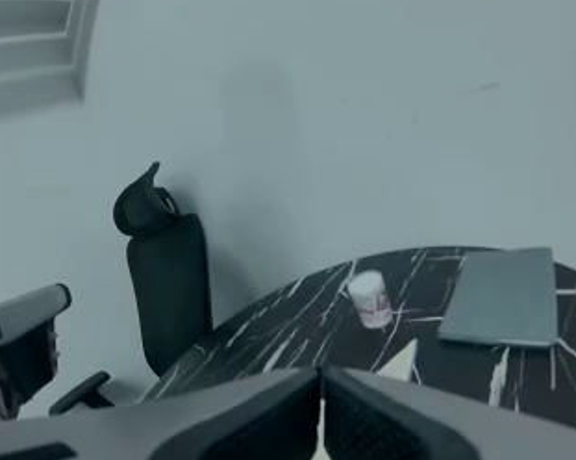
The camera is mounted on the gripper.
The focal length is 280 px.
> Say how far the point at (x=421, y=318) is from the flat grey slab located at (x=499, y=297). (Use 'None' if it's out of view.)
4.7 inches
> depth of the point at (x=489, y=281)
14.0 inches
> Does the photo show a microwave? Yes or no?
No
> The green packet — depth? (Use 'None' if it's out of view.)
None
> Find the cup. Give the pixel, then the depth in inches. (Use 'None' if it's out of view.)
(x=369, y=297), 15.4 inches
